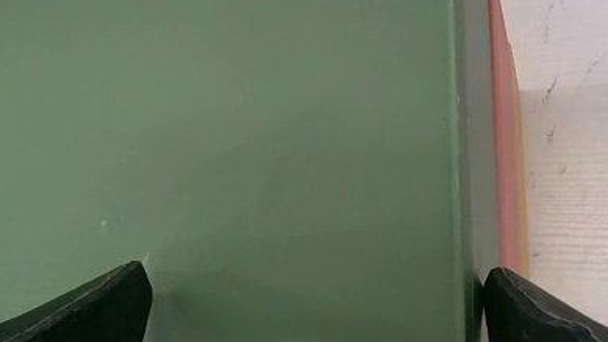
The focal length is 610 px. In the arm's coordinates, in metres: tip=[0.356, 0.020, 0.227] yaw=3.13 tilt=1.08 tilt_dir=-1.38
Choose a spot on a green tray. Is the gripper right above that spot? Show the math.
Green tray: pixel (218, 81)
Spot straight below the gripper: (315, 280)
Error right in the image ≈ -0.024 m
Error up in the image ≈ 0.050 m
Image right, in the arm's axes = (cos(yaw), sin(yaw)) = (cos(3.13), sin(3.13)) = (-1.000, 0.012)
Image up, in the arm's axes = (-sin(yaw), cos(yaw)) = (-0.012, -1.000)
Move = error right · image right + error up · image up = -0.024 · (-1.000, 0.012) + 0.050 · (-0.012, -1.000) = (0.023, -0.050) m
Target = tip + move = (0.356, 0.020) + (0.023, -0.050) = (0.379, -0.030) m
Length of the move = √(0.023² + (-0.050)²) = 0.055 m
Lined up (within 0.02 m)? 0.055 ≥ 0.02, so no
